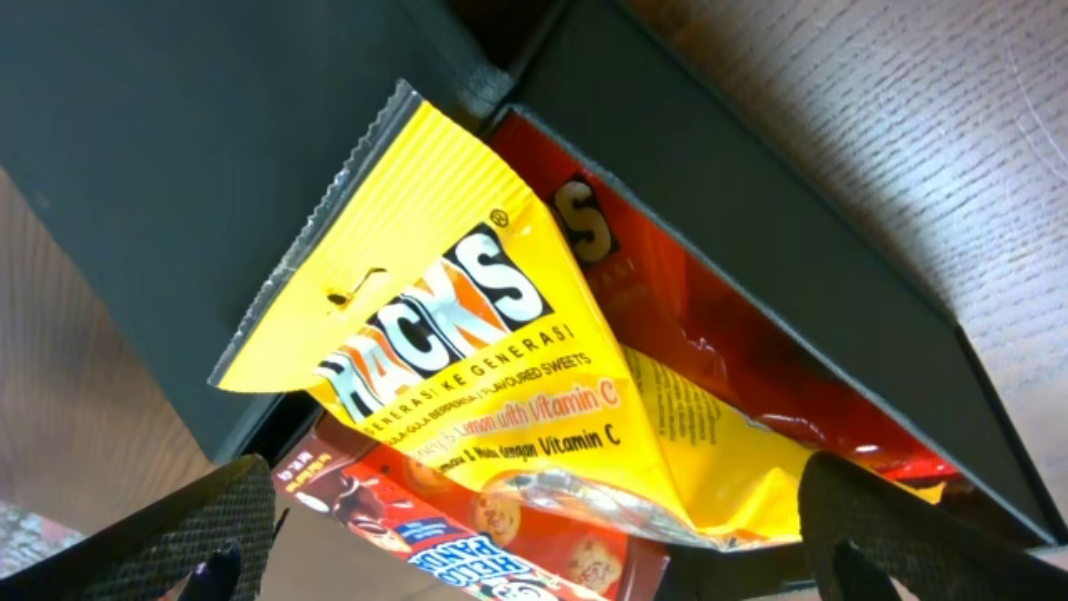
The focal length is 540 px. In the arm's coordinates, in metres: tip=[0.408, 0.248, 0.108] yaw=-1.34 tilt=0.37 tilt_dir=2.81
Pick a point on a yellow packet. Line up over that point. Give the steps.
Yellow packet: at (486, 358)
Where the gripper would land: (553, 385)
Error right in the picture ≈ -0.016 m
Error up in the picture ≈ -0.001 m
Picture right, in the arm's axes = (cos(yaw), sin(yaw)) = (cos(-1.34), sin(-1.34)) = (0.229, -0.973)
Picture up, in the arm's axes = (-sin(yaw), cos(yaw)) = (0.973, 0.229)
Move = error right * picture right + error up * picture up = -0.016 * (0.229, -0.973) + (-0.001) * (0.973, 0.229) = (-0.005, 0.015) m
Goal = tip + move = (0.408, 0.248) + (-0.005, 0.015) = (0.403, 0.263) m
Length of the move = sqrt((-0.005)^2 + 0.015^2) = 0.016 m
Lined up already (within 0.02 m)? 0.016 < 0.02, so yes
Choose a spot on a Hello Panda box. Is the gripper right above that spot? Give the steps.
Hello Panda box: at (476, 551)
Where the gripper would land: (553, 385)
Error right in the picture ≈ -0.024 m
Error up in the picture ≈ -0.104 m
Picture right, in the arm's axes = (cos(yaw), sin(yaw)) = (cos(-1.34), sin(-1.34)) = (0.229, -0.973)
Picture up, in the arm's axes = (-sin(yaw), cos(yaw)) = (0.973, 0.229)
Move = error right * picture right + error up * picture up = -0.024 * (0.229, -0.973) + (-0.104) * (0.973, 0.229) = (-0.107, 0.000) m
Goal = tip + move = (0.408, 0.248) + (-0.107, 0.000) = (0.301, 0.248) m
Length of the move = sqrt((-0.107)^2 + 0.000^2) = 0.107 m
Lined up (within 0.02 m)? 0.107 >= 0.02, so no
